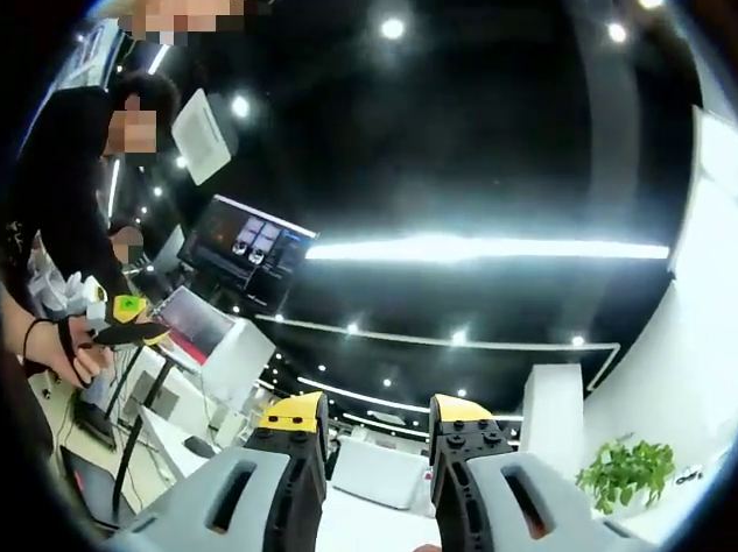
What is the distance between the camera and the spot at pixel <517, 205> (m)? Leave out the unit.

1.81

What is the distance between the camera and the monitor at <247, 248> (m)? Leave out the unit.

0.90

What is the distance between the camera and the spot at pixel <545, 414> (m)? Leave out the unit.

2.00

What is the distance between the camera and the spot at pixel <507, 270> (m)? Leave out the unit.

2.24

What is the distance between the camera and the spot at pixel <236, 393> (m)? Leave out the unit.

3.55

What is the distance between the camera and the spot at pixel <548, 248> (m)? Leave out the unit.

1.53

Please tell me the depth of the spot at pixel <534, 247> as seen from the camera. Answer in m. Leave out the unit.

1.59

